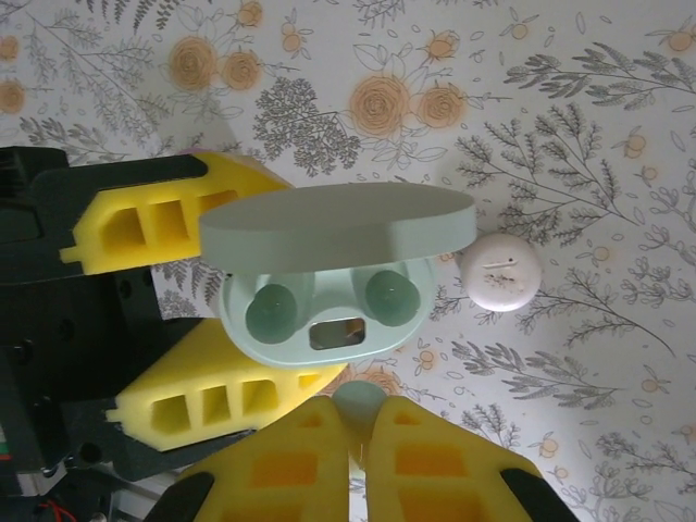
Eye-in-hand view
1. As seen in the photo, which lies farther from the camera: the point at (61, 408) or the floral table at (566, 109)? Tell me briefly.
The floral table at (566, 109), by depth.
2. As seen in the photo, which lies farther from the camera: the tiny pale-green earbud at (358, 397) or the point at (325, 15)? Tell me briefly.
The point at (325, 15), by depth.
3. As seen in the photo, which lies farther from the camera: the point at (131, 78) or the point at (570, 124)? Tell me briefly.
The point at (131, 78), by depth.
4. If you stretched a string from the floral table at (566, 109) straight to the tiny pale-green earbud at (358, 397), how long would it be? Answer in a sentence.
It comes to 25.1 centimeters.
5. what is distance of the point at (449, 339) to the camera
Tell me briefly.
Approximately 29.3 centimeters.
